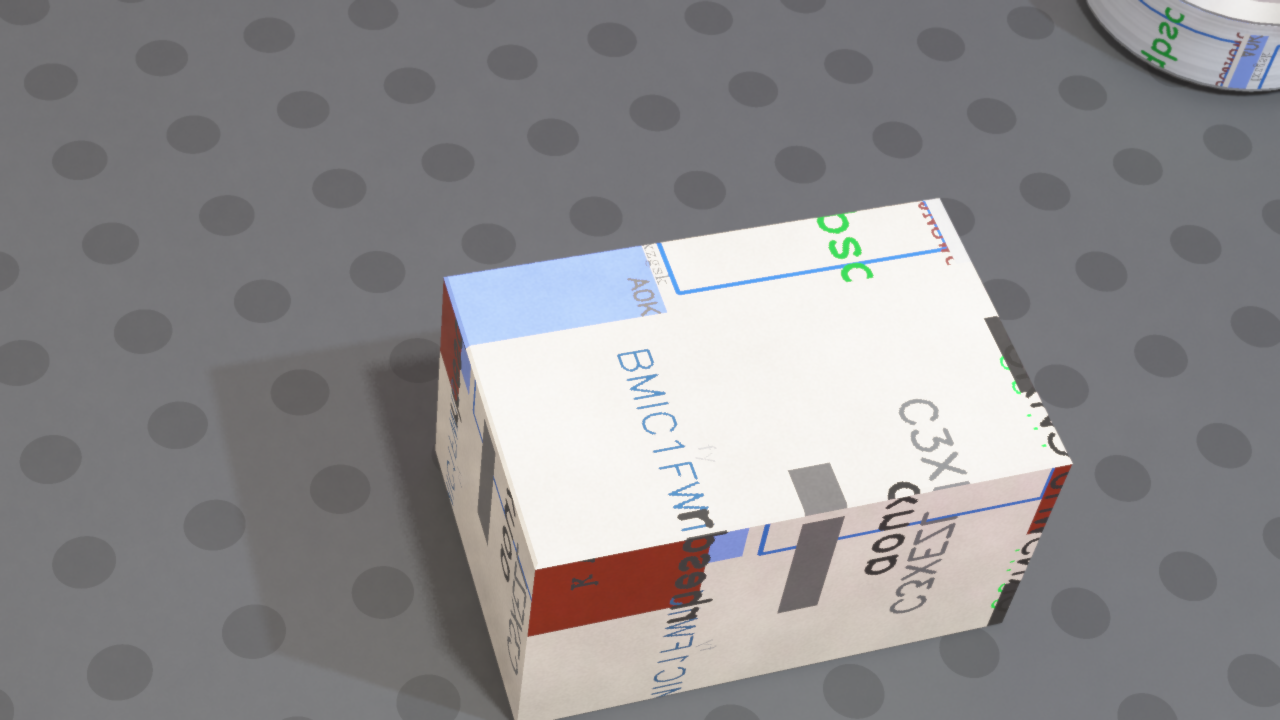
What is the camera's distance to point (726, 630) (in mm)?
482

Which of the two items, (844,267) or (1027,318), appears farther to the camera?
(1027,318)

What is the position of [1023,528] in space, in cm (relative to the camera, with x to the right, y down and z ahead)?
(8.6, 3.8, 48.5)

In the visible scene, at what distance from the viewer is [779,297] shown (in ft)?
1.602

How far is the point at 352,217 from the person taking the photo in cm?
58.0

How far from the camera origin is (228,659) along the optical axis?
49.4 cm

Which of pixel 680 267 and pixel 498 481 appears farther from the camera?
pixel 680 267

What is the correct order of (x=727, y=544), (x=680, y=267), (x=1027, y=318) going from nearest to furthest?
(x=727, y=544), (x=680, y=267), (x=1027, y=318)

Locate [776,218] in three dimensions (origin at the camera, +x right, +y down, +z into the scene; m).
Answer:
(0.037, -0.039, 0.595)

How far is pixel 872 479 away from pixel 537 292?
3.37 inches

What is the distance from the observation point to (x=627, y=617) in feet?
1.524

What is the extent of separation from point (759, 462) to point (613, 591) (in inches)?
1.62

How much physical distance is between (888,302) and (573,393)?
0.254ft

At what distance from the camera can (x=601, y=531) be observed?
44.4cm

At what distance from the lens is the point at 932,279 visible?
49.6 cm

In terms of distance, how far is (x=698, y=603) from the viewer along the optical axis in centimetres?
46.9

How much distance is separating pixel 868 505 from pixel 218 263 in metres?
0.199

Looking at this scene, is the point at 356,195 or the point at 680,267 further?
the point at 356,195

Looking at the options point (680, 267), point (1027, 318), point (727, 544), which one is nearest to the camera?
point (727, 544)

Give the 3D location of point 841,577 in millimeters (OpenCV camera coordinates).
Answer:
(44, 48, 478)

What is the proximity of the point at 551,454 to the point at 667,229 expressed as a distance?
0.481 ft

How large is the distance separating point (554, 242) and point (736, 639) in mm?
141

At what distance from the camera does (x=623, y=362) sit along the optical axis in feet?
1.549
